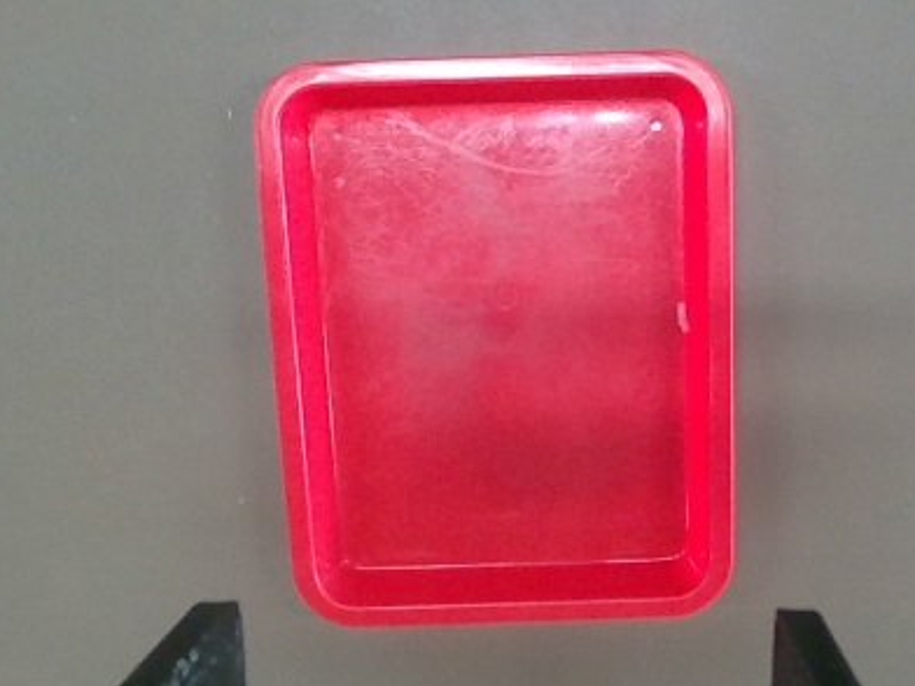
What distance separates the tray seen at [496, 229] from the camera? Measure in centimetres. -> Around 53.7 centimetres.
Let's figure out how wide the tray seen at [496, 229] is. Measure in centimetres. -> Somewhere near 26.6 centimetres.
